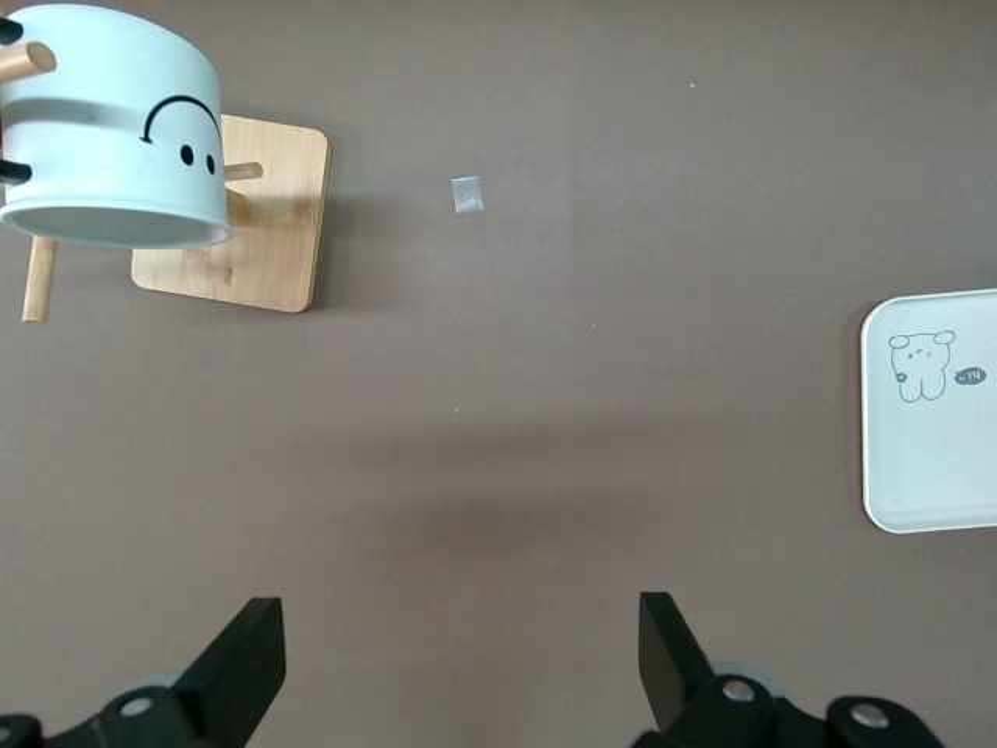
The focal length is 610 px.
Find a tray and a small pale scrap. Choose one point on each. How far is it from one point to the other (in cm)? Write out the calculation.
Tray: at (929, 346), depth ~ 54.1 cm
Small pale scrap: at (469, 201), depth ~ 53.2 cm
Difference in the image plane ~ 43.4 cm
Depth difference = 54.1 - 53.2 = 0.9 cm
Straight-line distance = sqrt(difference in the image plane**2 + depth difference**2) = sqrt(43.4**2 + 0.9**2) = 43.4 cm
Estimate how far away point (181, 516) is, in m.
0.570
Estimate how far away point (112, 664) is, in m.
0.589
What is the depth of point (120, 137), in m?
0.243
